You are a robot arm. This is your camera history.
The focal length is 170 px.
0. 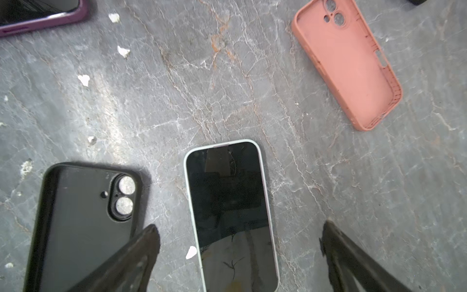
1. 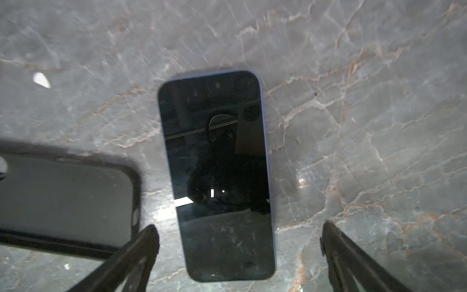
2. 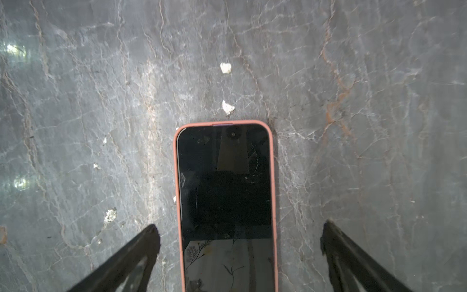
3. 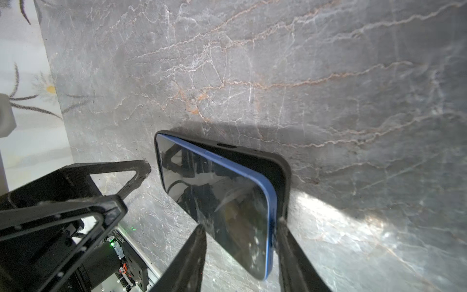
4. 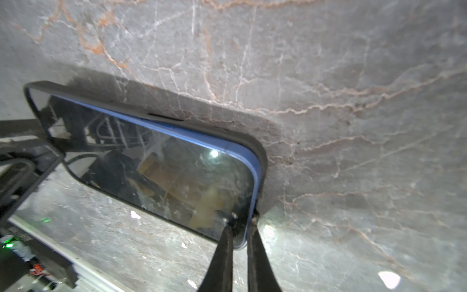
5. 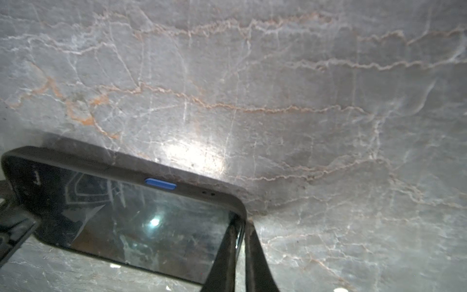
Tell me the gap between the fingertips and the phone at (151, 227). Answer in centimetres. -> 5.4cm
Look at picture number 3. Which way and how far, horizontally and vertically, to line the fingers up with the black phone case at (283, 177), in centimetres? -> 3.1cm to the right, then 1.5cm up
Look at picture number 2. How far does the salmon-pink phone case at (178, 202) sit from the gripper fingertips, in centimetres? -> 5.5cm
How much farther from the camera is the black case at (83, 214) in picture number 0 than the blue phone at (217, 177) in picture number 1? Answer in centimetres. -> 2.6cm
